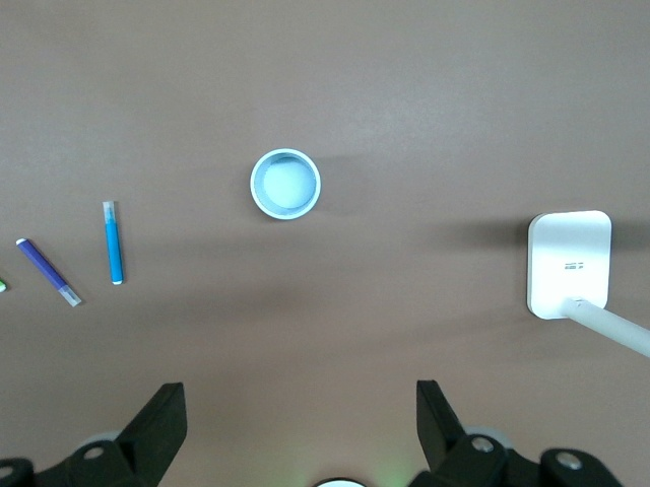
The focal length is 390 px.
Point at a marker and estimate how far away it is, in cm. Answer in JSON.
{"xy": [25, 246], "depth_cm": 60.7}
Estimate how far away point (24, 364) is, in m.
0.657
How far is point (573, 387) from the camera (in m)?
0.655
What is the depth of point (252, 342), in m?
0.646
